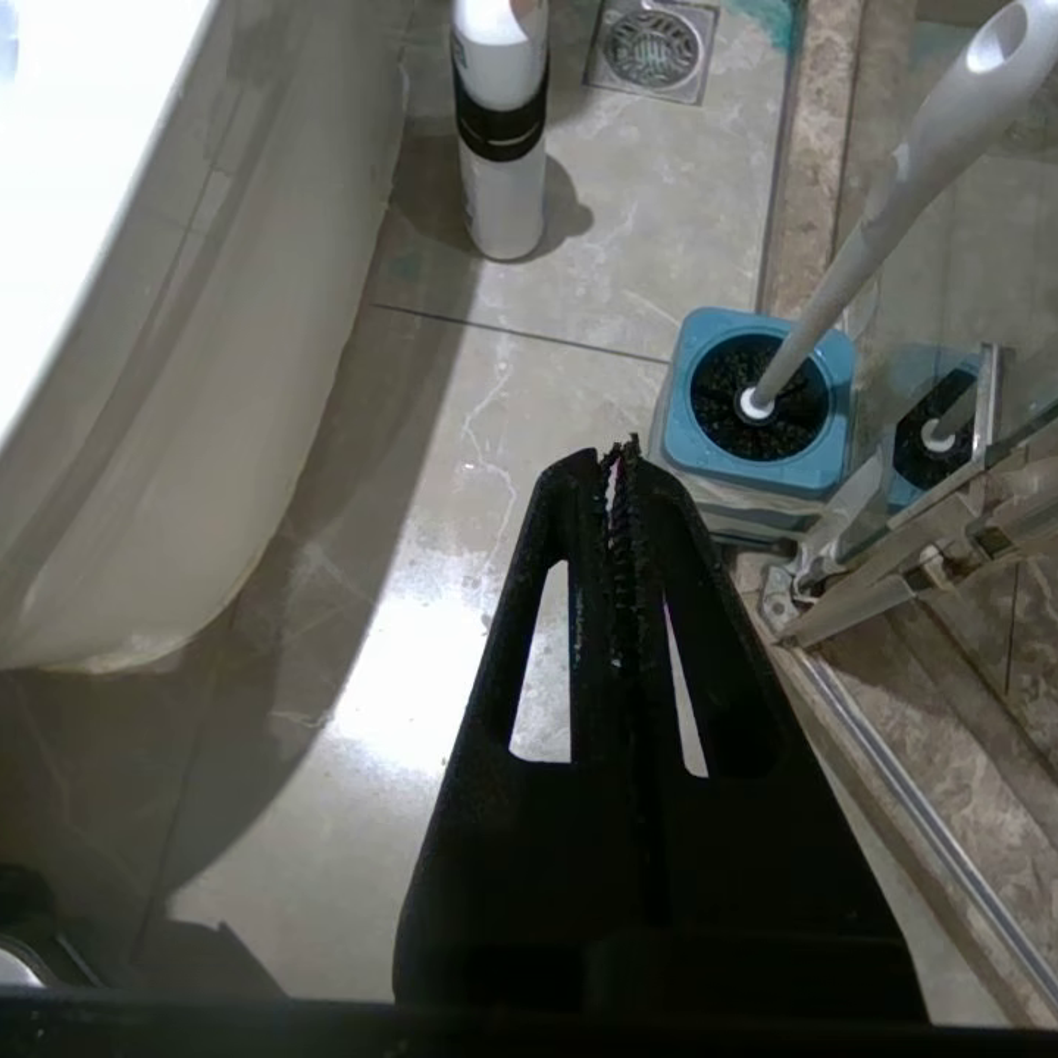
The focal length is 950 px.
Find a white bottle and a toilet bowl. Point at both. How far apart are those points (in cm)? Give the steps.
White bottle: pixel (512, 166), depth ≈ 64.0 cm
Toilet bowl: pixel (28, 384), depth ≈ 29.0 cm
Gap across the image ≈ 25.2 cm
Depth gap = 64.0 − 29.0 = 35.0 cm
Distance = √(gap across the image² + depth gap²) = √(25.2² + 35.0²) = 43.1 cm
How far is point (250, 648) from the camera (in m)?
0.677
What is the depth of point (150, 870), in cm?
64.0
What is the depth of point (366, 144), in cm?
69.9
